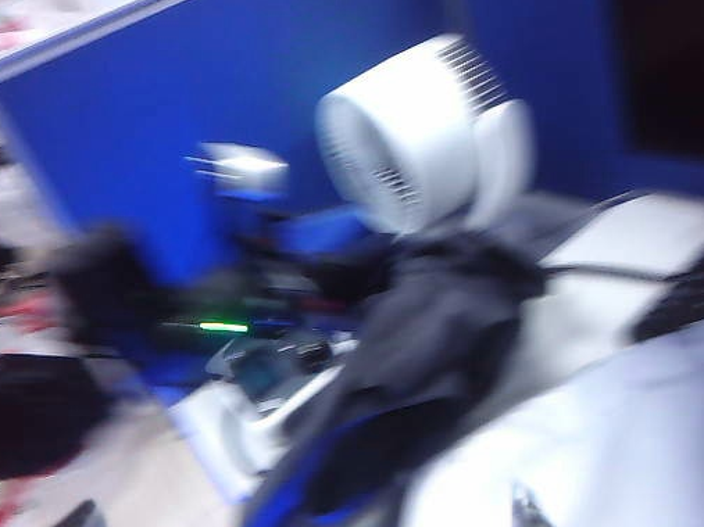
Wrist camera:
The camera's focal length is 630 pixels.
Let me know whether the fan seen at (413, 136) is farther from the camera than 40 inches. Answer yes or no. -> No.
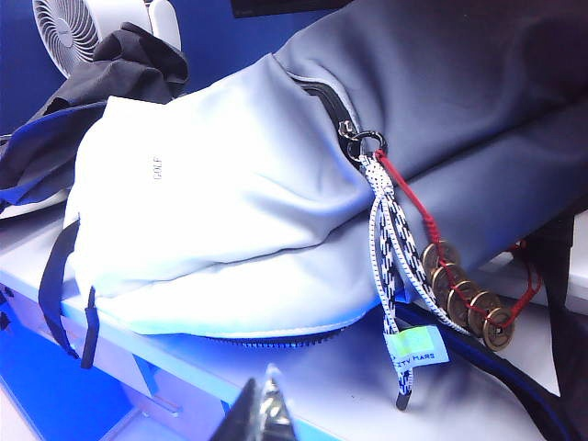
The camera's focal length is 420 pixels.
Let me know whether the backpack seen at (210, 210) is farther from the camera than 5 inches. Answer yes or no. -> Yes.
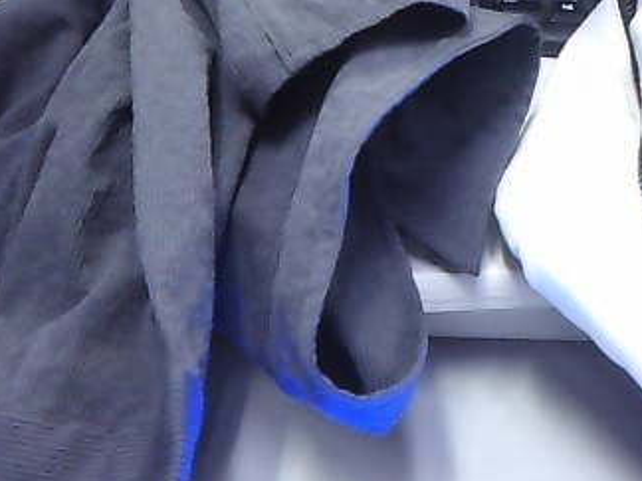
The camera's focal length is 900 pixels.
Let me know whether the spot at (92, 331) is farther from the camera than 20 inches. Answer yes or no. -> No.
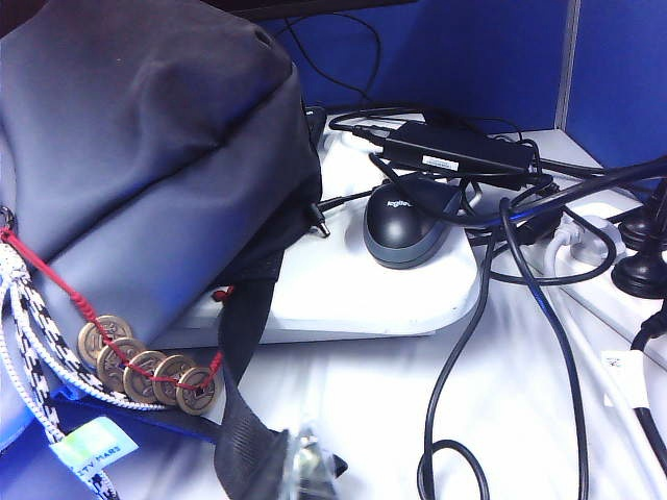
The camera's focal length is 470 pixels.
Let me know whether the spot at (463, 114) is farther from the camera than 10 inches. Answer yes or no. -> Yes.
